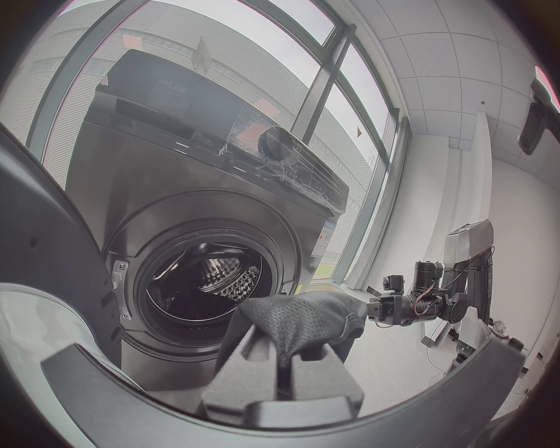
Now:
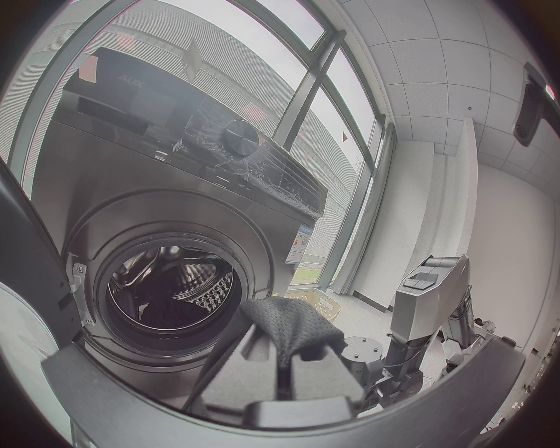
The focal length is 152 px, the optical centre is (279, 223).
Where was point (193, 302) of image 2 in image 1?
[218, 294]
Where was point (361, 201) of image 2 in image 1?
[376, 197]
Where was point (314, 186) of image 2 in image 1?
[338, 184]
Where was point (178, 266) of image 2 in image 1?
[203, 260]
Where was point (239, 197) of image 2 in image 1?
[275, 196]
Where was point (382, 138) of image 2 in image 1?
[396, 132]
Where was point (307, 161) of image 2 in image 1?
[323, 157]
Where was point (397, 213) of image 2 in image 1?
[412, 208]
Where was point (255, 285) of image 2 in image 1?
[283, 277]
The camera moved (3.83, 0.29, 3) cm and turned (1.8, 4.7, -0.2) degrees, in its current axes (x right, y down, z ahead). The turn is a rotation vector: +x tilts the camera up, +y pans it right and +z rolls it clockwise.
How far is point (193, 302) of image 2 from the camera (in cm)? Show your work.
Same point in image 1: (218, 294)
Lens distortion: too large to triangulate
Depth ≈ 41.4 cm
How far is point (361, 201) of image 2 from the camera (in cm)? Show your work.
Same point in image 1: (376, 197)
Lens distortion: too large to triangulate
Depth ≈ 185.2 cm
